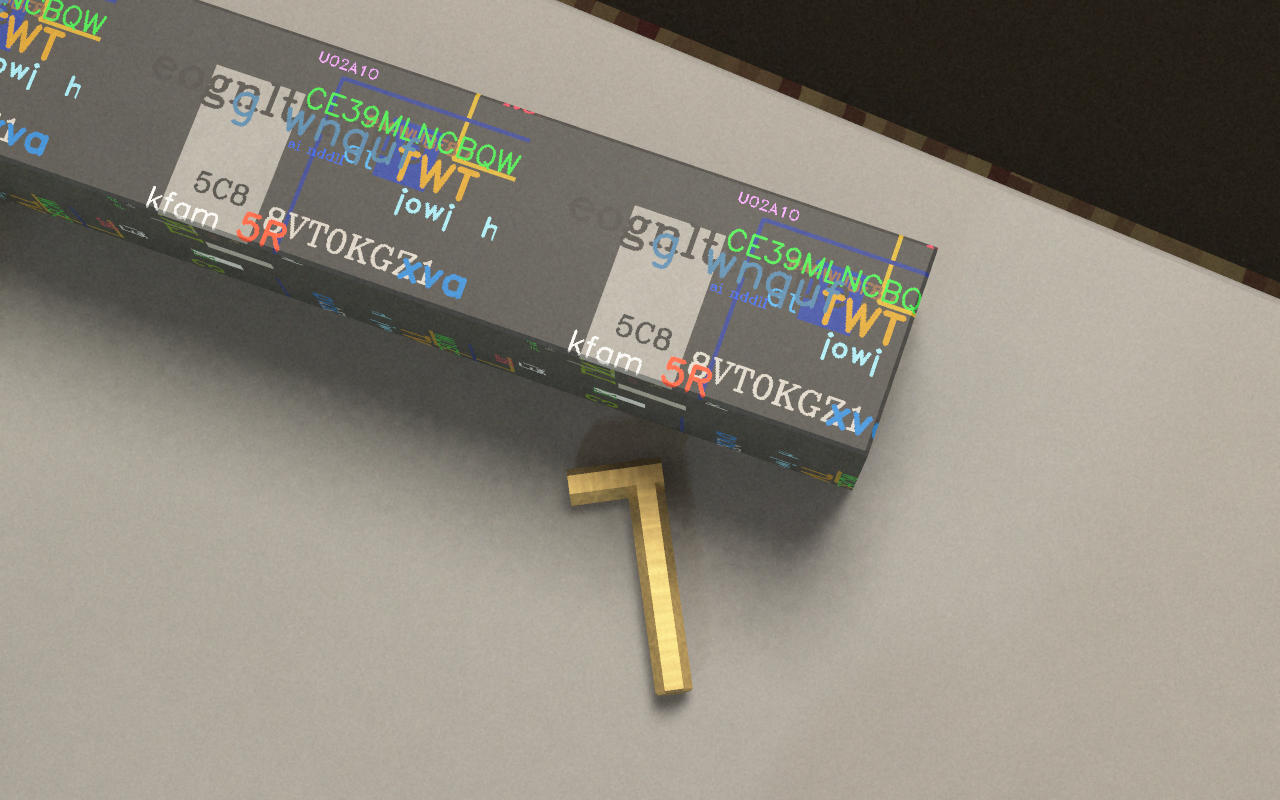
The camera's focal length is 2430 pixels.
**Question:** distance from camera to point [429, 522]?
**Answer:** Approximately 19.5 inches.

**Question:** Work out how far point [846, 273] is from the camera's viewpoint.
**Answer:** About 18.2 inches from the camera.

**Question:** Looking at this photo, what's the depth of the hex key at [650, 559]?
**Answer:** Roughly 19.1 inches.

**Question:** Please tell me the depth of point [1194, 100] as seen from the camera.
**Answer:** That's 45.4 inches.

**Question:** Please tell me the depth of point [666, 790] as seen from the camera.
**Answer:** I'd say 19.0 inches.

**Question:** Please report the distance between the lens and point [313, 140].
**Answer:** Roughly 18.5 inches.

**Question:** camera to point [520, 149] distance pls
**Answer:** 18.4 inches, roughly.

